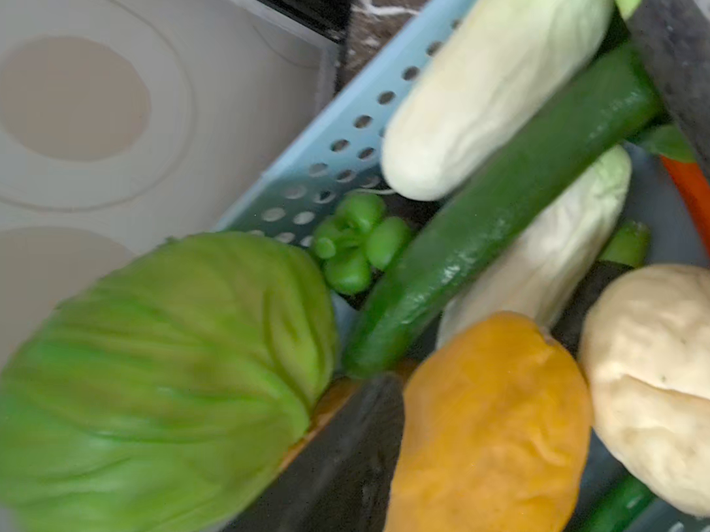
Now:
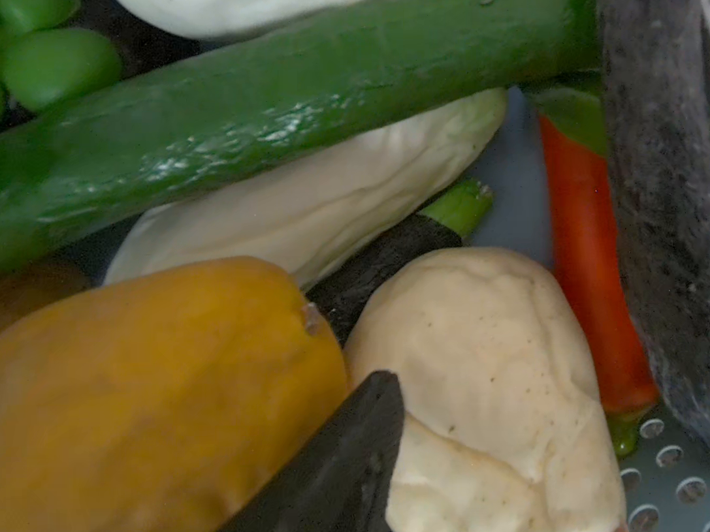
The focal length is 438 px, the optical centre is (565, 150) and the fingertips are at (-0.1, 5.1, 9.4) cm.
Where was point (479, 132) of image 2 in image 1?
[616, 185]
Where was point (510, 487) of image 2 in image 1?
out of view
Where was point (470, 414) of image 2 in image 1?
[674, 368]
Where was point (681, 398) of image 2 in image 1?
out of view
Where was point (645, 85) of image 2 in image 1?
[693, 106]
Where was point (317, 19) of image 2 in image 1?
[494, 158]
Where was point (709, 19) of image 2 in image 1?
out of view
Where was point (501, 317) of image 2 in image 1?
[678, 300]
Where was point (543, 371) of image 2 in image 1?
out of view
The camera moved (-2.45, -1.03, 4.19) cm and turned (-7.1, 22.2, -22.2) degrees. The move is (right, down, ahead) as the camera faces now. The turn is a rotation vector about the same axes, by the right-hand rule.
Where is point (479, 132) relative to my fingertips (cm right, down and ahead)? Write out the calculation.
Match in image 1: (616, 185)
Lens distortion: small
Without the rotation = (616, 185) rotated by (7.1, -22.2, 22.2) degrees = (440, 115)
Parallax in x = 440 - 479 = -39 px
Pixels from centre = 440 - 565 = -125 px
Depth = (focal length * move right - pixels from centre * move ahead) / parallax = (438 * (-2.45) - (-125) * 4.19) / (-39) = (-1073.1 - (-523.75)) / (-39) = -549.35 / (-39) = 14.1 cm
Right of the camera = (x - centre x) * depth / focal length = (479 - 565) * 14.1 / 438 = -2.8 cm
Down from the camera = (y - centre y) * depth / focal length = (132 - 150) * 14.1 / 438 = -0.6 cm
From the fingertips = (right, down, depth) - fingertips = (-2.8, -0.6, 14.1) - (-0.1, 5.1, 9.4) = (-2.7, -5.7, 4.7) cm
Between the fingers? no
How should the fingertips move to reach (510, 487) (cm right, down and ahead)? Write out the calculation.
Match in image 1: out of view, so can't triangulate
Estimated depth ~ 9.6 cm
Right of the camera ~ -1.2 cm
Down from the camera ~ 6.9 cm
From the fingertips = (right, down, depth) - fingertips = (-1.2, 6.9, 9.6) - (-0.1, 5.1, 9.4) = (-1.1, 1.8, 0.2) cm
Between the fingers? maybe
